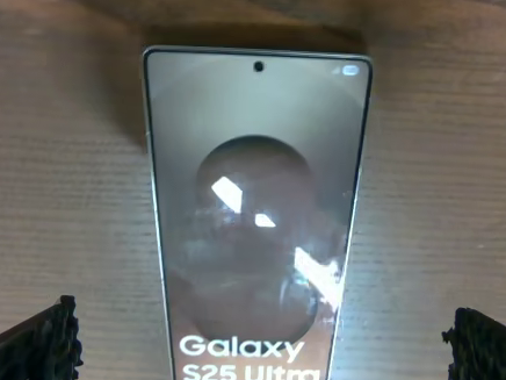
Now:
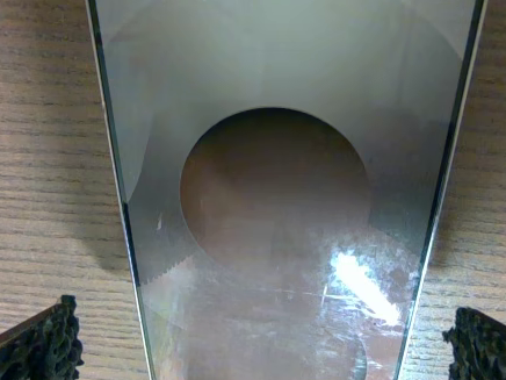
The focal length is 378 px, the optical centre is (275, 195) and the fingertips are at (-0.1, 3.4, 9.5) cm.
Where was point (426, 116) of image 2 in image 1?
[343, 140]
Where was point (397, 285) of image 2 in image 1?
[334, 244]
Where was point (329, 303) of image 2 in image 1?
[290, 259]
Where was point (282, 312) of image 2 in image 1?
[258, 267]
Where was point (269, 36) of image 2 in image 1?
[250, 94]
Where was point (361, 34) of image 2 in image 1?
[303, 93]
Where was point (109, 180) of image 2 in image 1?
[146, 182]
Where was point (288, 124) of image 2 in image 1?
[262, 145]
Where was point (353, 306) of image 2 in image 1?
[306, 259]
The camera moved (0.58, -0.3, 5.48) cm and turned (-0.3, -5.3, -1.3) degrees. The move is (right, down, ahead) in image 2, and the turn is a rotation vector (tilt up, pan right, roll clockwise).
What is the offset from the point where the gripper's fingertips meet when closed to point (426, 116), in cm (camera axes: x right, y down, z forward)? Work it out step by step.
Same point in image 1: (343, 140)
Lens distortion: small
With the camera's turn undone = (343, 140) rotated by (0.3, 5.3, 1.3) degrees = (381, 139)
Shift in x = 381 - 426 = -45 px
Pixels from centre = 381 - 275 = 106 px
Depth = (focal length · move right - pixels from centre · move ahead) / shift = (378 · 0.58 - 106 · 5.48) / (-45) = (219.24 - 580.88) / (-45) = -361.64 / (-45) = 8.0 cm
Right of the camera = (x - centre x) · depth / focal length = (426 - 275) · 8.0 / 378 = 3.2 cm
Down from the camera = (y - centre y) · depth / focal length = (116 - 195) · 8.0 / 378 = -1.7 cm
Offset = (right, down, depth) - fingertips = (3.2, -1.7, 8.0) - (-0.1, 3.4, 9.5) = (3.3, -5.1, -1.5) cm
Is that point where the fingertips would close? no
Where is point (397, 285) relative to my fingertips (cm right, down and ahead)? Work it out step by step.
Same point in image 1: (334, 244)
Lens distortion: small
With the camera's turn undone = (334, 244) rotated by (0.3, 5.3, 1.3) degrees = (369, 245)
Shift in y = 245 - 285 = -40 px
Pixels from centre = 245 - 195 = 50 px
Depth = (focal length · move down - pixels from centre · move ahead) / shift = (378 · (-0.3) - 50 · 5.48) / (-40) = (-113.4 - 274) / (-40) = -387.4 / (-40) = 9.7 cm
Right of the camera = (x - centre x) · depth / focal length = (397 - 275) · 9.7 / 378 = 3.1 cm
Down from the camera = (y - centre y) · depth / focal length = (285 - 195) · 9.7 / 378 = 2.3 cm
Offset = (right, down, depth) - fingertips = (3.1, 2.3, 9.7) - (-0.1, 3.4, 9.5) = (3.2, -1.1, 0.2) cm
Is that point where the fingertips would close? maybe
